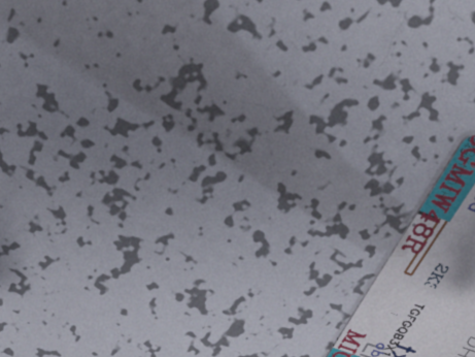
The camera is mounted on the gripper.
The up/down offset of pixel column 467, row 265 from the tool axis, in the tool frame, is 0.006 m up.
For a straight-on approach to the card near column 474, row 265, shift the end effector 0.057 m right and 0.006 m up.
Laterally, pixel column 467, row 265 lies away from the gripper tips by 0.055 m right.
